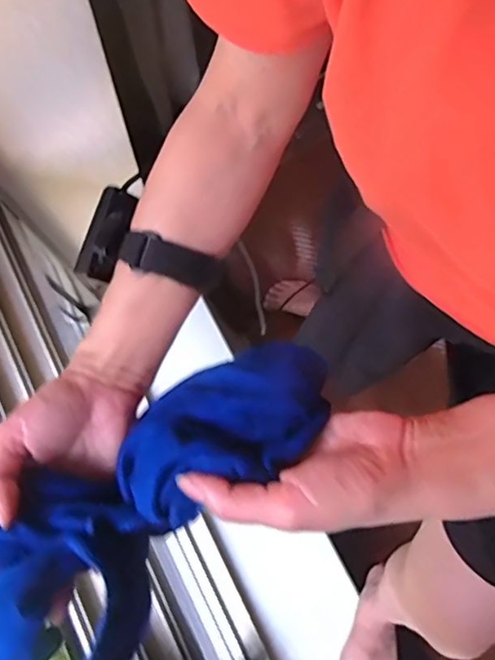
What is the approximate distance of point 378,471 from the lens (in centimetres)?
27.9

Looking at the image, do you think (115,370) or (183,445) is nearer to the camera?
(183,445)

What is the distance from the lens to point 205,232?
0.370 meters

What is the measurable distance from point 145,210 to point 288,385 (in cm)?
15.2

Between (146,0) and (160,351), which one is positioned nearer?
(160,351)

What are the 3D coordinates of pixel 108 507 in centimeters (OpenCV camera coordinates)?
(-8.0, 10.0, 32.5)

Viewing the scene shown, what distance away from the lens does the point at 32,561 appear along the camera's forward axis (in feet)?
0.993

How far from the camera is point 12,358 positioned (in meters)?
0.632

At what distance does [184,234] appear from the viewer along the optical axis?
0.366 m

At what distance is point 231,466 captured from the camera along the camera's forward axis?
295mm

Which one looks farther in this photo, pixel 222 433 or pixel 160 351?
pixel 160 351

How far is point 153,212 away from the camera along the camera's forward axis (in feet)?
1.190

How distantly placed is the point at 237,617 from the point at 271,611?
0.065 metres

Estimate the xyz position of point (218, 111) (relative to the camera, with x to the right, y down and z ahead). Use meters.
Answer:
(-0.019, -0.139, 0.344)

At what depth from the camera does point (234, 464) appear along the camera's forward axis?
0.295 metres

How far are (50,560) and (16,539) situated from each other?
22 mm

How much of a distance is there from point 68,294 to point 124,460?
0.797m

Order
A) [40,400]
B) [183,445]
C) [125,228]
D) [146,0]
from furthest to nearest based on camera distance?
[146,0]
[125,228]
[40,400]
[183,445]

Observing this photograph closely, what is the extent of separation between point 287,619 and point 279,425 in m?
0.890

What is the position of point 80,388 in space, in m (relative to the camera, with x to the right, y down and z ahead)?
(-0.108, 0.037, 0.359)

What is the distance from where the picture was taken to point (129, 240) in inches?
14.65

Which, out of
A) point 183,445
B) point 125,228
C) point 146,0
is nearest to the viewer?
point 183,445

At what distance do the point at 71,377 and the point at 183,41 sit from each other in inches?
37.70
